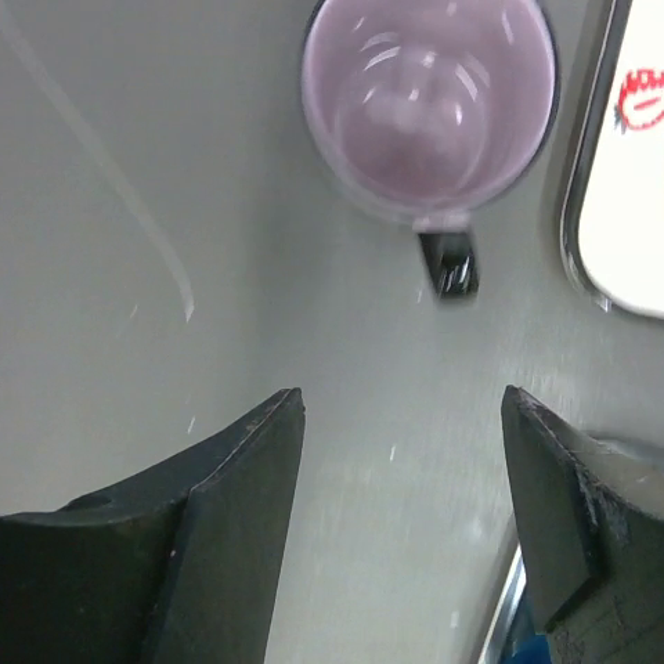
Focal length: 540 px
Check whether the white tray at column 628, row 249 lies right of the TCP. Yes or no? Yes.
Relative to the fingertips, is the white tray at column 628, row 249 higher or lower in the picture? The white tray at column 628, row 249 is higher in the picture.
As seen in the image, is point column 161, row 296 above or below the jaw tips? Point column 161, row 296 appears above the jaw tips in the image.
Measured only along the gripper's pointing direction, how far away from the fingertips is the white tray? 125mm more.
